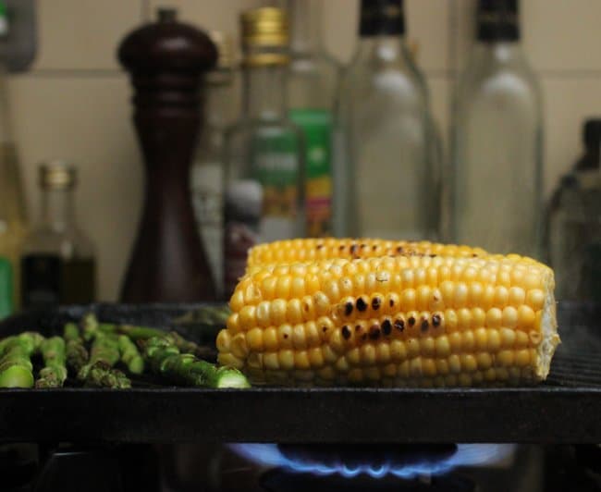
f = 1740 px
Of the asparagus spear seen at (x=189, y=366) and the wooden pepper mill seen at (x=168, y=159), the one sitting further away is the wooden pepper mill.
